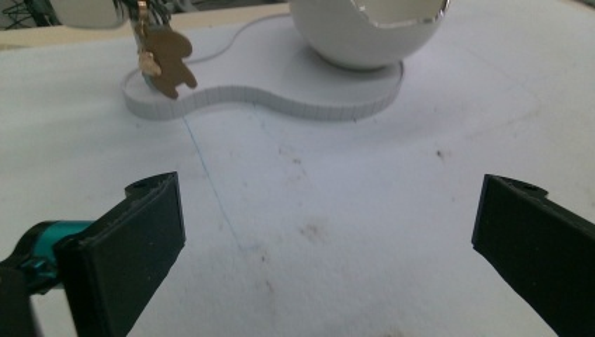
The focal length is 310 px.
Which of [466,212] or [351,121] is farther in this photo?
[351,121]

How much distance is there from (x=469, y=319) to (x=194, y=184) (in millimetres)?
175

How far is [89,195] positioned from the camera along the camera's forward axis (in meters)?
0.182

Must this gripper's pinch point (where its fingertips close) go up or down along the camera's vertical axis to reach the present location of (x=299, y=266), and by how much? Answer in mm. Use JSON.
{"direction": "down", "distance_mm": 46}

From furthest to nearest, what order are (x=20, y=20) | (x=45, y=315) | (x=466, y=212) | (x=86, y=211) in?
(x=20, y=20)
(x=466, y=212)
(x=86, y=211)
(x=45, y=315)

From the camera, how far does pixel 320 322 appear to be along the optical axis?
0.494ft

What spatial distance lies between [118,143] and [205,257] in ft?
0.357

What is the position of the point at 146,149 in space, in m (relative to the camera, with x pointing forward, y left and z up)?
(0.210, 0.104, 0.013)

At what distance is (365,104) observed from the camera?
0.252 metres

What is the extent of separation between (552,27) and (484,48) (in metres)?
0.171

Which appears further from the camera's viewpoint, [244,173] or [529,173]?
[529,173]

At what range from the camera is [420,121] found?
10.40 inches

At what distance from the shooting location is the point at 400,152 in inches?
9.30

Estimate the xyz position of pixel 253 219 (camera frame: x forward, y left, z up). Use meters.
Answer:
(0.184, 0.027, -0.031)

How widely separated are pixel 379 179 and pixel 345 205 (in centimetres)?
3.6

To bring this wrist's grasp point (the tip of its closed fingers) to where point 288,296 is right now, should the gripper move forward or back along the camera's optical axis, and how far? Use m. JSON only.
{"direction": "forward", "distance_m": 0.043}

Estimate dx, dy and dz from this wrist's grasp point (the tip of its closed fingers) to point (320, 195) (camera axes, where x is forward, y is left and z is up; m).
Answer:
(0.087, -0.005, -0.011)

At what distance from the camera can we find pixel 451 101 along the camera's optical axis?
28.8cm

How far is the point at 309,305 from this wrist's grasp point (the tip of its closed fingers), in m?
0.075

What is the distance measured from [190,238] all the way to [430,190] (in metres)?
0.162

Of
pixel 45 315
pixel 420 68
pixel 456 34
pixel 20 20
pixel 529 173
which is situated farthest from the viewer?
pixel 20 20

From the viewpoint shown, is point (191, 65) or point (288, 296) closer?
point (288, 296)

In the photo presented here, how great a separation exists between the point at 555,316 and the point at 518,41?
45.2 cm

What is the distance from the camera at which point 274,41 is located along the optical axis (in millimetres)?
300

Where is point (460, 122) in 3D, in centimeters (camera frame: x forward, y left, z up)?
(26.9, -14.5, 4.0)

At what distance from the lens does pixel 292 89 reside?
251 mm

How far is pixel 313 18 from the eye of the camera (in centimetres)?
24.0
